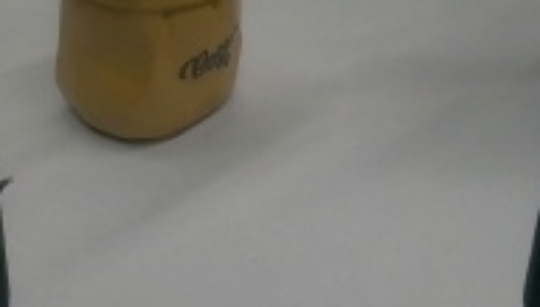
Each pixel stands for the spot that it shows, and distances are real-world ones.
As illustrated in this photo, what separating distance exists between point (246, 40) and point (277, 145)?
0.098m

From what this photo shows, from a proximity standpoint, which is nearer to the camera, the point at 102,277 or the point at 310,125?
the point at 102,277

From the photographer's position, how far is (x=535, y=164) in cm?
27.6

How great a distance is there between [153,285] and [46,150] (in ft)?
0.289

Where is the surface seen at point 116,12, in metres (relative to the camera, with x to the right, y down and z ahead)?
(-0.058, -0.053, 0.226)

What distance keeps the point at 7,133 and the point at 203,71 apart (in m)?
0.090

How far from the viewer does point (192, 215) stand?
0.227 m

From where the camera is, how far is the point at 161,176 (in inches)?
9.57

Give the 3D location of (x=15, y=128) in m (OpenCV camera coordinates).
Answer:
(-0.113, -0.011, 0.261)

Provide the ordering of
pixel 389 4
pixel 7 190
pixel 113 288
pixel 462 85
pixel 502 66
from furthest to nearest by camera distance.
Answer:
1. pixel 389 4
2. pixel 502 66
3. pixel 462 85
4. pixel 7 190
5. pixel 113 288

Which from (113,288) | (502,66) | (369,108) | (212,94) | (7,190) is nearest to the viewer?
(113,288)

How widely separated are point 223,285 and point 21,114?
0.441 feet

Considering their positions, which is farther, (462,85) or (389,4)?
(389,4)

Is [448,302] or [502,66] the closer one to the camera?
[448,302]

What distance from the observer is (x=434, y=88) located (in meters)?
0.321

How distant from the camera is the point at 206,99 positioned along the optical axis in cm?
26.5

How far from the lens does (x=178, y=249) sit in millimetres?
212

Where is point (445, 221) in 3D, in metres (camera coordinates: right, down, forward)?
(0.066, 0.026, 0.240)

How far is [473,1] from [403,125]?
0.169 metres

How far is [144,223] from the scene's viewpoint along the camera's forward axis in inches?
8.68

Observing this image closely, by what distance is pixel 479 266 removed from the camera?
0.729 ft

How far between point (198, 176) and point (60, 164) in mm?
57

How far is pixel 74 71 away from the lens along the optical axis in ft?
0.814
